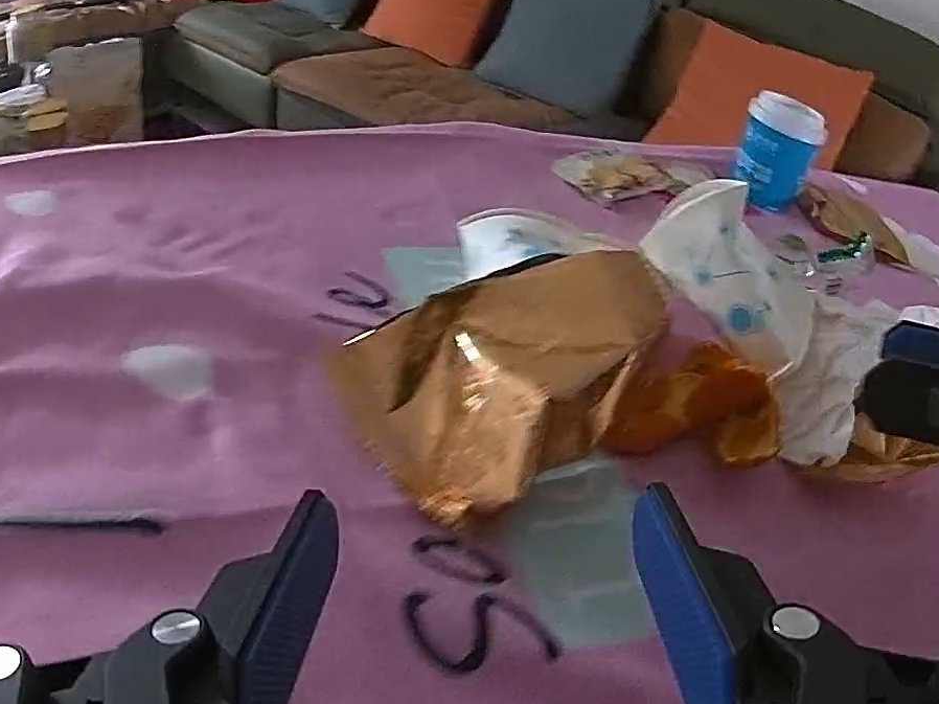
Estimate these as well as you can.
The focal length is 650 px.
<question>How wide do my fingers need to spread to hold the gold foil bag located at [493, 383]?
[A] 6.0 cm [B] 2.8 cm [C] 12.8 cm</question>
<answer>A</answer>
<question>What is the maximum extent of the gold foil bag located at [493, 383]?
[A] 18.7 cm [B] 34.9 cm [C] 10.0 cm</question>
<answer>C</answer>
